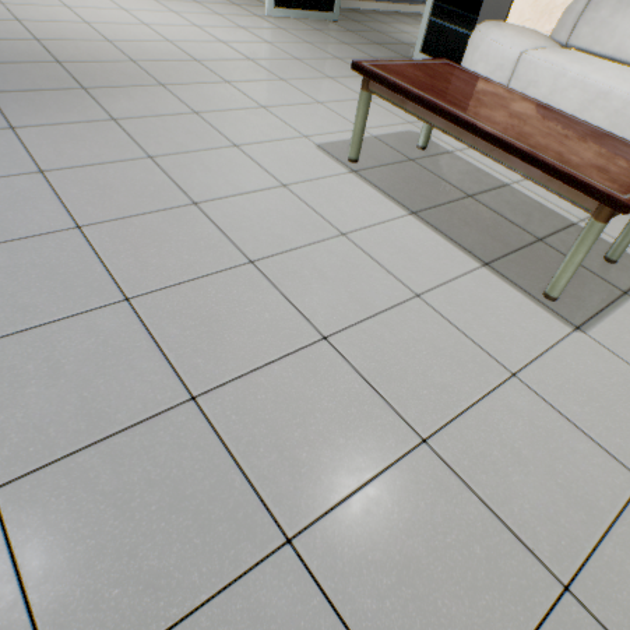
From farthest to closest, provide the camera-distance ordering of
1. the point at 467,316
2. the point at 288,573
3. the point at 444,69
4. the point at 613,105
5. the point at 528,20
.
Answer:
1. the point at 528,20
2. the point at 613,105
3. the point at 444,69
4. the point at 467,316
5. the point at 288,573

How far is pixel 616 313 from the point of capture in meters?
1.97

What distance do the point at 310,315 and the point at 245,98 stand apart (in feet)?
7.40

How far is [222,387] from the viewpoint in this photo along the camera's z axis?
140cm

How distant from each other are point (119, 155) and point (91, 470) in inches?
69.4

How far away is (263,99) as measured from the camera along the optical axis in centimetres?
330

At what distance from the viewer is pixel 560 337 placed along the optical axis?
1.79 m

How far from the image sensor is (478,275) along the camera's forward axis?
2.04 meters

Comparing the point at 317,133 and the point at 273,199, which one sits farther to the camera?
the point at 317,133

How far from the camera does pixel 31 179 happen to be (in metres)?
2.10

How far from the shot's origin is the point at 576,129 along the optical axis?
2.13 metres

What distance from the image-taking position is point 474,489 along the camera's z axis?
124 cm

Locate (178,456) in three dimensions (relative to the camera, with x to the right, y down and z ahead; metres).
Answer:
(-0.36, 0.38, 1.22)

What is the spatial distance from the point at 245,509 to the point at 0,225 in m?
1.50

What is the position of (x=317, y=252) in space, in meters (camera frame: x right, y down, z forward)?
(0.02, -0.28, 1.99)

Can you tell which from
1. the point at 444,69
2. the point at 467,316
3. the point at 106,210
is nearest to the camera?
the point at 467,316

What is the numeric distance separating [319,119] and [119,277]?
6.82ft

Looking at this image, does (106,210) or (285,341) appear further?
(106,210)

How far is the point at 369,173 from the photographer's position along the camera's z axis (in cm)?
266

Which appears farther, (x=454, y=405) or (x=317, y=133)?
(x=317, y=133)

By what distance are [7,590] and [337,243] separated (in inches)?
63.2

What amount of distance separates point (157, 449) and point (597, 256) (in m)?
2.35

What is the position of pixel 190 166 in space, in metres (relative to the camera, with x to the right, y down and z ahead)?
(-0.64, -0.77, 2.40)
